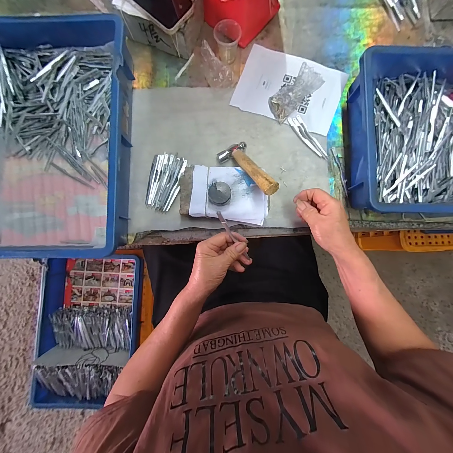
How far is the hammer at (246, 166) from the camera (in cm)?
34.2
